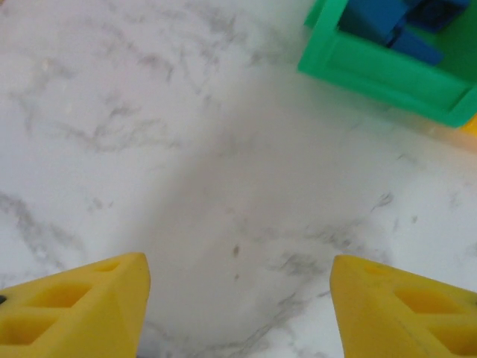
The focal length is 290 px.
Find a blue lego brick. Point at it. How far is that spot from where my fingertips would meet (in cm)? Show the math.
Where the fingertips would meet: at (240, 268), depth ≈ 9.5 cm
Blue lego brick: at (406, 42), depth ≈ 19.6 cm
Forward = object depth − fingertip depth = 19.6 − 9.5 = 10.1 cm
Right of the fingertips ≈ 11.4 cm
Down from the fingertips ≈ -12.1 cm
Distance = √(forward² + right² + down²) = √(10.1² + 11.4² + (-12.1)²) = 19.5 cm
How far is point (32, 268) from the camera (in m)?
0.171
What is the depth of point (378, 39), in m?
0.199
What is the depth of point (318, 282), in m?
0.197
